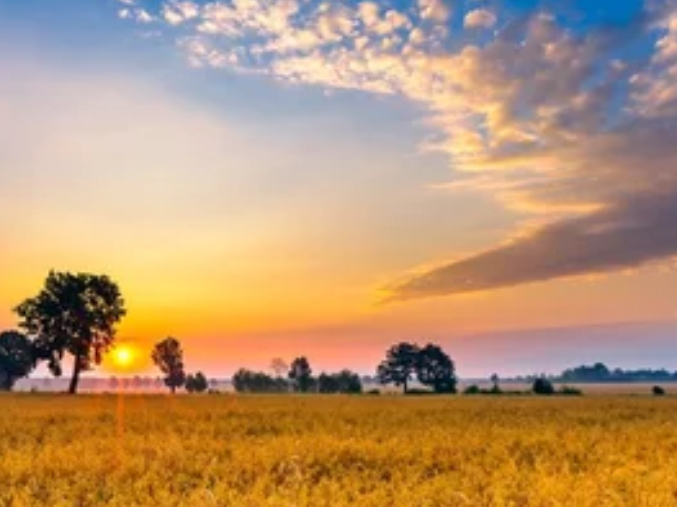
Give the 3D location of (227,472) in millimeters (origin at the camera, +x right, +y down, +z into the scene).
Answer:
(-1824, 3538, 12903)

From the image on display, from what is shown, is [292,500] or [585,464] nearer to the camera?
[292,500]

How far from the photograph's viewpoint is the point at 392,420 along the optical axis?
29556 mm

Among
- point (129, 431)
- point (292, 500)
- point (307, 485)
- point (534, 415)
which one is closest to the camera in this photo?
point (292, 500)

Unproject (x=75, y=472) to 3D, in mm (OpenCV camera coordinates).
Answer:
(-4171, 3481, 12335)

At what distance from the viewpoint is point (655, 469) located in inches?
587

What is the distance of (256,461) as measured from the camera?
47.0 ft

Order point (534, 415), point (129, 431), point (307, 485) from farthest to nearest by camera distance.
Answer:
1. point (534, 415)
2. point (129, 431)
3. point (307, 485)

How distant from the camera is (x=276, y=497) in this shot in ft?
31.4

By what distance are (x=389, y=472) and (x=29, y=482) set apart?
6.03m

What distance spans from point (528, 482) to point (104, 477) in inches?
246

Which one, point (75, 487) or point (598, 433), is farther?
point (598, 433)

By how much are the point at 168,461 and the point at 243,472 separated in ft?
5.83

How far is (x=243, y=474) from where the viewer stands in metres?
12.8

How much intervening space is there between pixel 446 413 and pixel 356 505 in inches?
1117

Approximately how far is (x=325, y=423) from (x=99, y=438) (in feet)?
32.5

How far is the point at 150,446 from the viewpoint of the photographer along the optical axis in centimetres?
1679

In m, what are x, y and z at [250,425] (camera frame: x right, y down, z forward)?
(-2.89, 5.54, 25.68)

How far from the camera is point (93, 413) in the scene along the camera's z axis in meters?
36.0

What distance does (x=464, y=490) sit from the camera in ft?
36.4

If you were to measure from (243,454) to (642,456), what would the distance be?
326 inches

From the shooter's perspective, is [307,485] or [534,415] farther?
[534,415]

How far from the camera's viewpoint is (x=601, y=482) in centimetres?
1201
